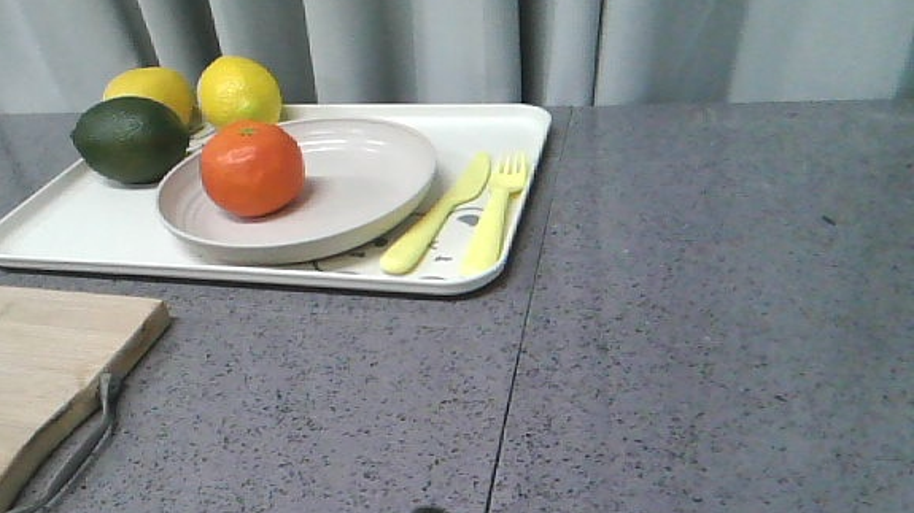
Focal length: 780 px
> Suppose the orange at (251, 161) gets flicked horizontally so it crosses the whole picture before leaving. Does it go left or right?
right
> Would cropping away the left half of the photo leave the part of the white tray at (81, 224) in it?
no
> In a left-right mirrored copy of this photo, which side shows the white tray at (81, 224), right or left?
right
